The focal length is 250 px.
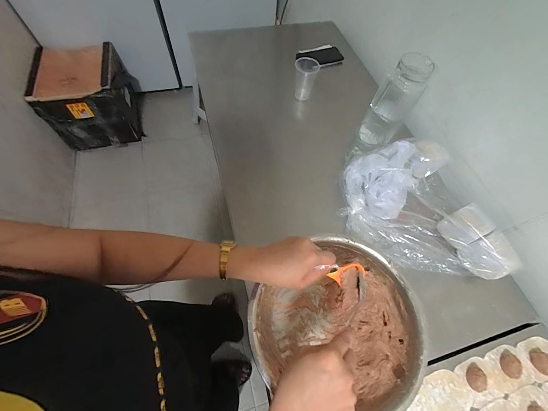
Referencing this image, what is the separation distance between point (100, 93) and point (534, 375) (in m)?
1.913

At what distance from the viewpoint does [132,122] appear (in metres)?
1.597

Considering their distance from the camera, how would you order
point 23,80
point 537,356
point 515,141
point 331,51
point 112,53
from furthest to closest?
point 112,53, point 23,80, point 331,51, point 515,141, point 537,356

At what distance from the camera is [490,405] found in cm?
47.0

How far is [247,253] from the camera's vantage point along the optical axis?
351mm

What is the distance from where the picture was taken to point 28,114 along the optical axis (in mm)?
1320

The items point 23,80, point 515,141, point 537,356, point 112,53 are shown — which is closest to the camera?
point 537,356

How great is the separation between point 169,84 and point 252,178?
3.988 feet

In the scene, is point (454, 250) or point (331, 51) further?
point (331, 51)

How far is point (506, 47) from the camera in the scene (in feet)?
2.067

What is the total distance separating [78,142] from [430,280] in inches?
74.89

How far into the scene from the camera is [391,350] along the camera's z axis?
17.32 inches

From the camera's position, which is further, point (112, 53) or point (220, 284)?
point (112, 53)

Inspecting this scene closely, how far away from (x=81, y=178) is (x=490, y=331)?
1.898 m

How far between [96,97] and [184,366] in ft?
4.683

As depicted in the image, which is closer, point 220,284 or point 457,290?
point 457,290

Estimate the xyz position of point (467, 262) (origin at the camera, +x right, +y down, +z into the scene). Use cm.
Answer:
(41.9, 12.2, 54.5)

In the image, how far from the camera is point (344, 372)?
10.19 inches

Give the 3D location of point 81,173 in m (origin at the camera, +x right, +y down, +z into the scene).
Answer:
(-1.139, -0.188, 1.491)

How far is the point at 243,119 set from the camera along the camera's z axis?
1.718m

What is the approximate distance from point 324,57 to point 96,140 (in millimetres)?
1430

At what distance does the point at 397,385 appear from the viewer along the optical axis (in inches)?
15.37

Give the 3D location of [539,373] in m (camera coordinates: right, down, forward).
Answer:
(0.514, 0.325, 0.488)
